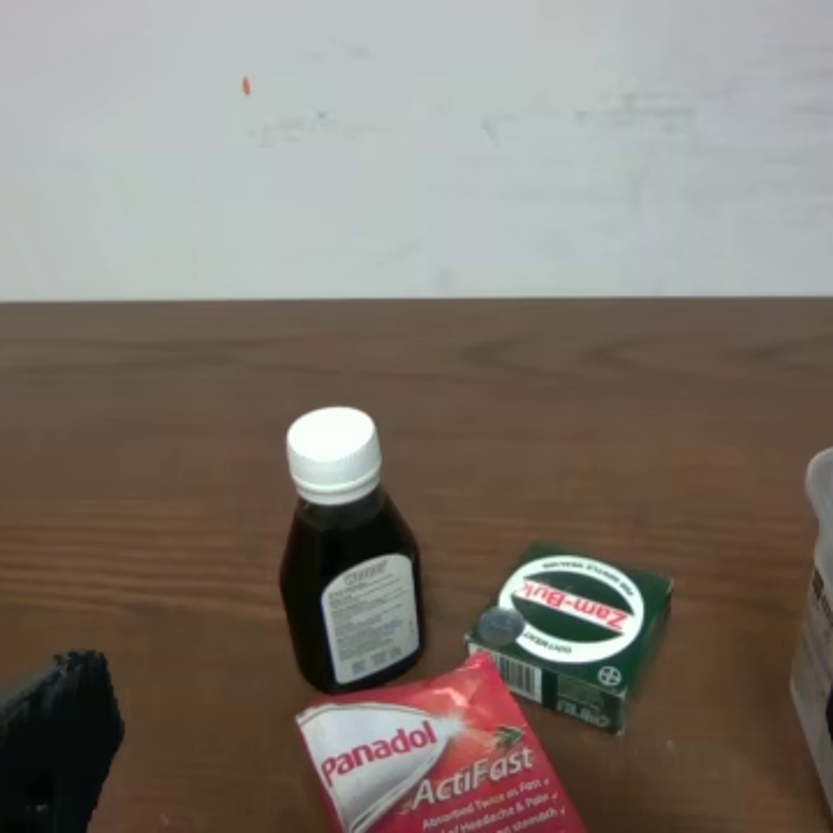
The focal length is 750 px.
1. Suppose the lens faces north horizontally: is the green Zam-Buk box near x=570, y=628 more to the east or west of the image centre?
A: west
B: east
B
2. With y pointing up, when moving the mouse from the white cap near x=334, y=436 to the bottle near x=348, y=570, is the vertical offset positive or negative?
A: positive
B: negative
B
